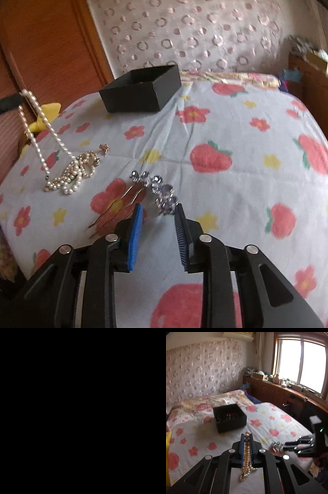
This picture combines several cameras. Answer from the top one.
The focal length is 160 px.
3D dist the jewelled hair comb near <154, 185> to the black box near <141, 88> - 166 millimetres.
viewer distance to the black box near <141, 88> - 232 millimetres.
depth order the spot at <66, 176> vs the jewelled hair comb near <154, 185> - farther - The spot at <66, 176>.
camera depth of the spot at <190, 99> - 278 millimetres.
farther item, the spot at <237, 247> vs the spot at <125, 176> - The spot at <125, 176>.
